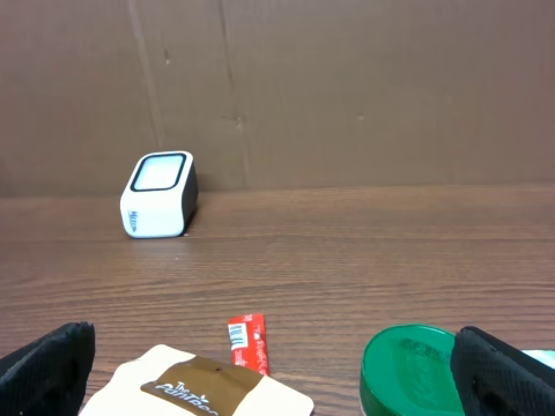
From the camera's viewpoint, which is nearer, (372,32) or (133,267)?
(133,267)

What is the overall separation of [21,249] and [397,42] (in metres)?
0.613

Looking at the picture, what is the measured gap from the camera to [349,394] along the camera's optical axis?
10.95 inches

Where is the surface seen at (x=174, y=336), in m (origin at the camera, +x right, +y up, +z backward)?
(-0.097, -0.121, -0.351)

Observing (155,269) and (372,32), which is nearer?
(155,269)

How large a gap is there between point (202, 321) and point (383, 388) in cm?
21.7

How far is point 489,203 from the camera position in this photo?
1.696ft

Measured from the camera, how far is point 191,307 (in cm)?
38.6

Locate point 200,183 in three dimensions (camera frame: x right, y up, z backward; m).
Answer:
(-0.137, 0.044, -0.667)

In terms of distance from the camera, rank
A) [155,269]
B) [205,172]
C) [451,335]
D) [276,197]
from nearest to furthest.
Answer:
[451,335] < [155,269] < [276,197] < [205,172]

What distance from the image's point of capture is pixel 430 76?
532 mm

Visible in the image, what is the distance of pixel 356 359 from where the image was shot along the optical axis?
30.7cm

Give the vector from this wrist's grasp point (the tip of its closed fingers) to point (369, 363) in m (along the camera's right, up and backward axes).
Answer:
(0.051, -0.050, -0.108)

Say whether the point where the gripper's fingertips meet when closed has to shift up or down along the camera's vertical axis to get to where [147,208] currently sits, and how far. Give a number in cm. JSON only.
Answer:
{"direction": "up", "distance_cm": 3.4}

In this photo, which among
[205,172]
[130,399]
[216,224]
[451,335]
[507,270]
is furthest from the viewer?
[205,172]

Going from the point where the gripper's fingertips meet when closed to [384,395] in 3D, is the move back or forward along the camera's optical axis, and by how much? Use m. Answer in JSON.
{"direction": "forward", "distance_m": 0.090}

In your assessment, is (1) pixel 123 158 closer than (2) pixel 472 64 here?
No

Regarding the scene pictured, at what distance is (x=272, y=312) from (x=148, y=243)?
23.6cm

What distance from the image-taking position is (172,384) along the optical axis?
0.275 m

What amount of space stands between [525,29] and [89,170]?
28.61 inches

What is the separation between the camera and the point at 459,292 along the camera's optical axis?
0.365 meters

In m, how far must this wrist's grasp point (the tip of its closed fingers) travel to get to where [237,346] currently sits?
0.249

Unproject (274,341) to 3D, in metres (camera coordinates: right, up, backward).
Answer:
(-0.003, -0.119, -0.334)

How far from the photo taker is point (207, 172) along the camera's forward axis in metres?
0.658

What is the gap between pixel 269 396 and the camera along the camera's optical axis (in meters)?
0.269

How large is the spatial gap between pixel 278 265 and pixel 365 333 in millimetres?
140

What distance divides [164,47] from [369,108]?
32.7cm
